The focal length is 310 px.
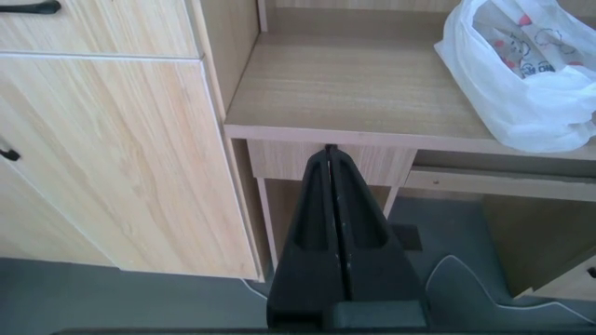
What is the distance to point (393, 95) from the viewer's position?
473 mm

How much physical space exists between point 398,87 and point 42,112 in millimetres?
519

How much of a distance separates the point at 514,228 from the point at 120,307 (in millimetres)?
1064

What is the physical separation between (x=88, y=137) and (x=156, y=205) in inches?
6.66

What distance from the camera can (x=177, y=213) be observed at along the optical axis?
0.599 metres

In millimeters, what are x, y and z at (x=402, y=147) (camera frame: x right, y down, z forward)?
(151, -43, 449)

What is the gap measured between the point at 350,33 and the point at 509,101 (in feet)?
1.070

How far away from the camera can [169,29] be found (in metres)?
0.337

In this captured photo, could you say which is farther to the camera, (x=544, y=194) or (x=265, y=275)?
(x=265, y=275)

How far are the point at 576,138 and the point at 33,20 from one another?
2.122 ft

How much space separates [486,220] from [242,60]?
89.1 cm

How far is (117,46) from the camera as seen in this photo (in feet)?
1.172

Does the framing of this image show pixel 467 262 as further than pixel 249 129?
Yes

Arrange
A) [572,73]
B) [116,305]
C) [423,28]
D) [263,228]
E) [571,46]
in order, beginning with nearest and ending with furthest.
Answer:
[572,73]
[571,46]
[423,28]
[263,228]
[116,305]

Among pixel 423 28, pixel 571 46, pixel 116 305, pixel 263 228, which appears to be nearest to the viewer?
pixel 571 46

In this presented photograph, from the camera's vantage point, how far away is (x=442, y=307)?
828 millimetres

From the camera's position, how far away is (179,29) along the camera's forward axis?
0.336 meters

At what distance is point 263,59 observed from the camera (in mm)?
531

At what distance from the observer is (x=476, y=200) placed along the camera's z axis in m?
1.032

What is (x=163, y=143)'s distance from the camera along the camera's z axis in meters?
0.463

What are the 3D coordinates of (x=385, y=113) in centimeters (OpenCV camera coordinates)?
(12.5, -9.0, 44.5)

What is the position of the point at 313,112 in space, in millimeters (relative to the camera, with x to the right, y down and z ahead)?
(22, -93, 446)

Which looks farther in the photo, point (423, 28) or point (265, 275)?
point (265, 275)
